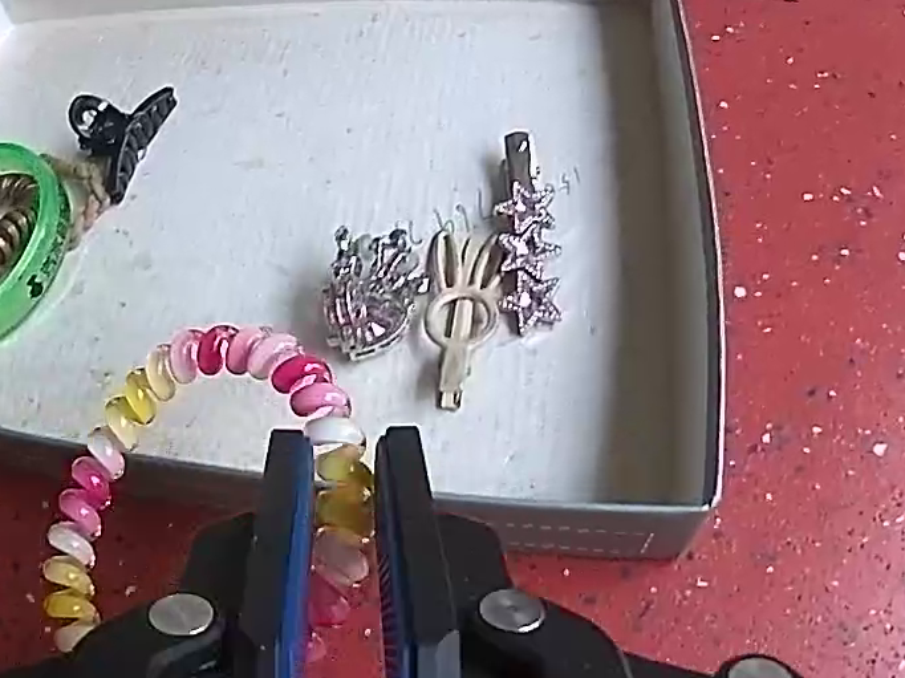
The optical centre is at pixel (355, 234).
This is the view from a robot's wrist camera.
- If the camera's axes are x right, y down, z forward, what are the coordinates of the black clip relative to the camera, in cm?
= (-7.5, -3.9, 26.2)
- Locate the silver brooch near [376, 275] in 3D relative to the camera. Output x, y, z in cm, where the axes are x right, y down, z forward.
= (1.1, 0.7, 21.7)
